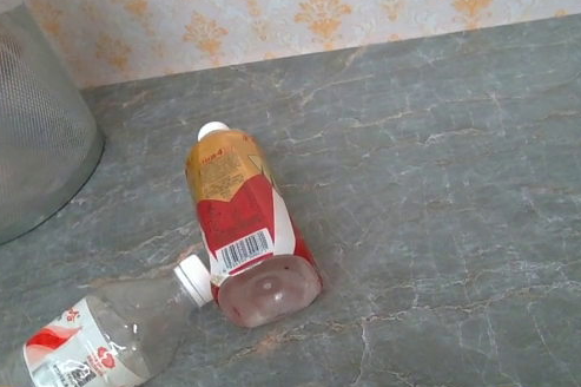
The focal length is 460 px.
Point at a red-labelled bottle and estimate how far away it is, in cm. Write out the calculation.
Position in the image: (264, 273)
Opposite edges: (203, 237), (284, 204)
Span in the image = √((284 - 203)² + (237 - 204)²) = 87 px
Real span ≈ 5.4 cm
Depth = focal length × real span / span in the image = 460 × 5.4 / 87 = 28.6 cm
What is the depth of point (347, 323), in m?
0.288
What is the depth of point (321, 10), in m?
0.473
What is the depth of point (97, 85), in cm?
64.3
